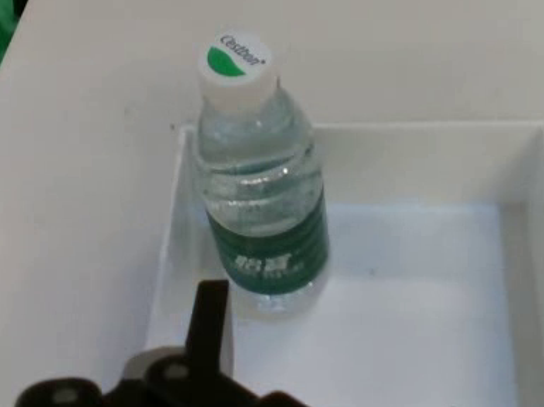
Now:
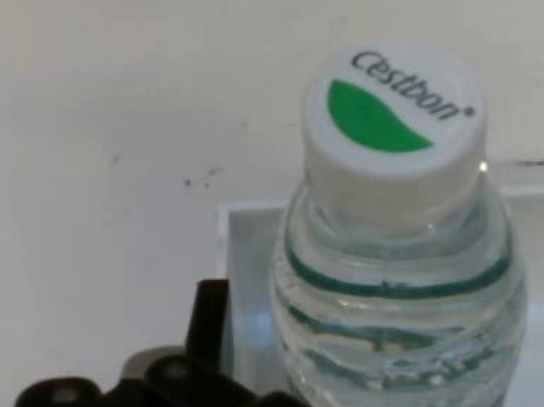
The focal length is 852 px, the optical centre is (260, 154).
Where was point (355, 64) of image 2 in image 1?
[221, 40]
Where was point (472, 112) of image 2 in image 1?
[264, 62]
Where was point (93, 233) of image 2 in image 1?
[110, 155]
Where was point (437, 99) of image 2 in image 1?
[251, 56]
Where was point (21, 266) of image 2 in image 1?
[63, 172]
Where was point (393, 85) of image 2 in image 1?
[235, 50]
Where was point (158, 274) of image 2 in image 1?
[149, 181]
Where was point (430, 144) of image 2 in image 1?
[245, 74]
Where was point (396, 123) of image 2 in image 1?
[233, 65]
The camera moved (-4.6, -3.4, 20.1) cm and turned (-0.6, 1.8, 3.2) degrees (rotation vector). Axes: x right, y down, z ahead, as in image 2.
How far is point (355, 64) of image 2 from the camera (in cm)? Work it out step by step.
Match in image 1: (221, 40)
Lens distortion: small
With the camera's turn undone = (221, 40) rotated by (0.6, -1.8, -3.2) degrees = (187, 34)
Parallax in x = 187 − 355 = -168 px
Pixels from centre = 187 − 260 = -73 px
Depth = (focal length × move right − pixels from centre × move ahead) ÷ parallax = (852 × (-4.6) − (-73) × 20.1) ÷ (-168) = (-3919.2 − (-1467.3)) ÷ (-168) = -2451.9 ÷ (-168) = 14.6 cm
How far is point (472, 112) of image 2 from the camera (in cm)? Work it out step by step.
Match in image 1: (264, 62)
Lens distortion: small
With the camera's turn undone = (264, 62) rotated by (0.6, -1.8, -3.2) degrees = (232, 54)
Parallax in x = 232 − 472 = -240 px
Pixels from centre = 232 − 260 = -28 px
Depth = (focal length × move right − pixels from centre × move ahead) ÷ parallax = (852 × (-4.6) − (-28) × 20.1) ÷ (-240) = (-3919.2 − (-562.8)) ÷ (-240) = -3356.4 ÷ (-240) = 14.0 cm
